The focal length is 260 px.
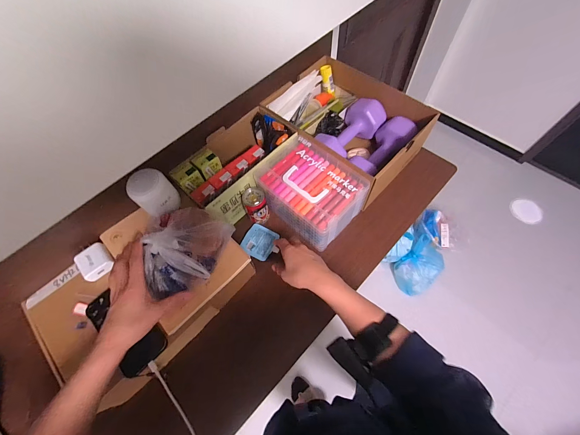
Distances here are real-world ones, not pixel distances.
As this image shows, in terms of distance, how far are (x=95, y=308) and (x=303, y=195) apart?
0.444m

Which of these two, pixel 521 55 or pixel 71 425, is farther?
pixel 521 55

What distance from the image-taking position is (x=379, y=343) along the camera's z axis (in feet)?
1.204

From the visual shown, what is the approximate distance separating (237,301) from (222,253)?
5.50 inches

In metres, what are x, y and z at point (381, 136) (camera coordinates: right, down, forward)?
(0.237, -0.208, 0.683)

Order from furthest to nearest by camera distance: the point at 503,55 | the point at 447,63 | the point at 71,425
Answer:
the point at 447,63 → the point at 503,55 → the point at 71,425

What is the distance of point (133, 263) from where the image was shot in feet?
1.383

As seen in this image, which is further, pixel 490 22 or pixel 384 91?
pixel 490 22

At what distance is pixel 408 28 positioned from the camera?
1.446 metres

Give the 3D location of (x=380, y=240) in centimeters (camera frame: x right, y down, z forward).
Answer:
(21.3, 5.4, 62.4)

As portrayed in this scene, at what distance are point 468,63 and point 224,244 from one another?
6.801 feet

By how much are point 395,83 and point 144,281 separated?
6.482 feet

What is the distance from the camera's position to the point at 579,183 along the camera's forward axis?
1.755 m

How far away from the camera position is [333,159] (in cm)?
58.8

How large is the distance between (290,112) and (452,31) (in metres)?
1.448

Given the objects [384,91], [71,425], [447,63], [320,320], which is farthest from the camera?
[447,63]

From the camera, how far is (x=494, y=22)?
58.24 inches

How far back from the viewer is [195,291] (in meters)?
0.482

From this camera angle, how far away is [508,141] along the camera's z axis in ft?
6.077

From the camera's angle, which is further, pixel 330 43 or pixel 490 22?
pixel 490 22

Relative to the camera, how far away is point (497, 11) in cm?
142.6

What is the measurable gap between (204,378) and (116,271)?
27.9 centimetres

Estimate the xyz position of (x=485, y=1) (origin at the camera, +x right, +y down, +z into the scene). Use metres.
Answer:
(1.064, -1.175, 1.438)
